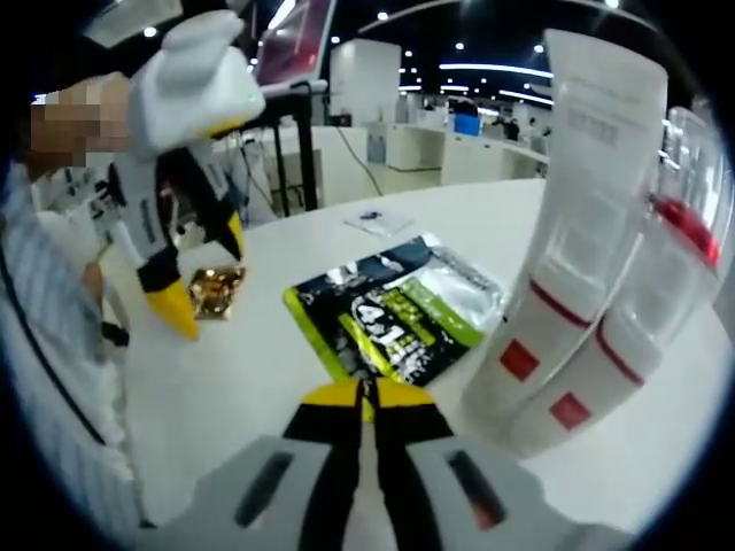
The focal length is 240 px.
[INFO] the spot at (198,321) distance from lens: 15.5 centimeters
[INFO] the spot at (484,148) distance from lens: 201.6 centimeters
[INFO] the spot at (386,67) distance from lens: 300.5 centimeters
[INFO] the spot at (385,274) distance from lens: 19.6 centimeters
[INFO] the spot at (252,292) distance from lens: 18.5 centimeters
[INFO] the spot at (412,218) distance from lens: 29.8 centimeters
